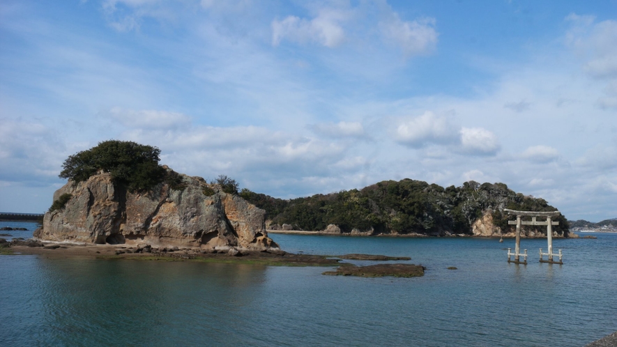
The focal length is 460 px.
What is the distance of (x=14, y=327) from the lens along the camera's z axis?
17.1 m

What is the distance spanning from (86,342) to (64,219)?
3275cm

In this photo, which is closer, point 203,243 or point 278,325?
point 278,325

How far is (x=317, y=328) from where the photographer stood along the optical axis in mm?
18688

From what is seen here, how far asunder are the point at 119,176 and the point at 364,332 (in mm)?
34701

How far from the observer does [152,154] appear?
48.9 metres

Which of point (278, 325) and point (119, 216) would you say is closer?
point (278, 325)

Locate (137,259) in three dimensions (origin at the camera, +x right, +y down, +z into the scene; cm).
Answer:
(-1461, 736, 3919)

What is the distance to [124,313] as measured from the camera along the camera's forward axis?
786 inches

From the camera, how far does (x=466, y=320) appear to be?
20672mm

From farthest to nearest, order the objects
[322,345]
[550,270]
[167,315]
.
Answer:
[550,270] > [167,315] > [322,345]

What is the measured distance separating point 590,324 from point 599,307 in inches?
191

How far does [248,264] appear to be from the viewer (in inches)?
1570

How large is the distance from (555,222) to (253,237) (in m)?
32.9

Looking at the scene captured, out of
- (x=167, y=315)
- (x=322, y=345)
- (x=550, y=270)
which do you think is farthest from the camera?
(x=550, y=270)

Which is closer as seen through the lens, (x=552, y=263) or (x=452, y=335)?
(x=452, y=335)

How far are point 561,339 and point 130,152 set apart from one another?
41.8 metres

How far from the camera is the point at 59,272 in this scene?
98.8 ft

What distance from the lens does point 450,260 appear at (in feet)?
171

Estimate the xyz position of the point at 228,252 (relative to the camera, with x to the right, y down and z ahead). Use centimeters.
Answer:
(-771, 761, 4406)

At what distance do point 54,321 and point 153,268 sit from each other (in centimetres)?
1607

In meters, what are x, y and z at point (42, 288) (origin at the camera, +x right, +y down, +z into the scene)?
(-14.15, 6.13, 24.34)

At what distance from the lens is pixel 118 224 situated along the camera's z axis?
45688 millimetres
